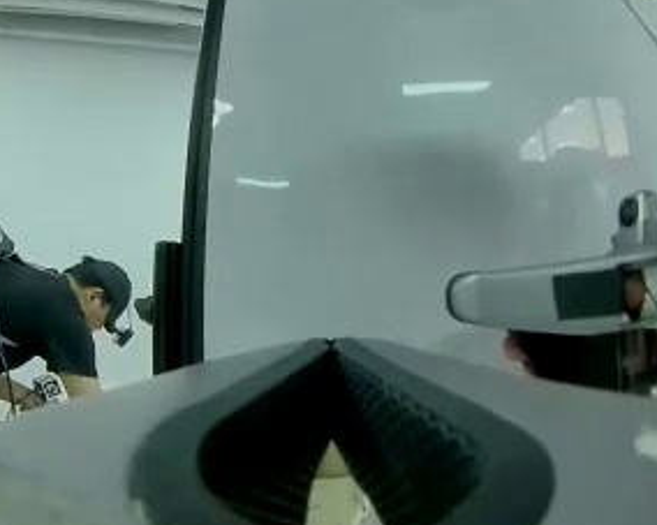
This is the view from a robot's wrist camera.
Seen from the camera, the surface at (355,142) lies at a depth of 1.0 feet.
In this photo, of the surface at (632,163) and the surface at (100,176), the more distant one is the surface at (100,176).
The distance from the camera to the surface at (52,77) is 5.1 feet.
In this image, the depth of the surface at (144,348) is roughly 6.4 feet.
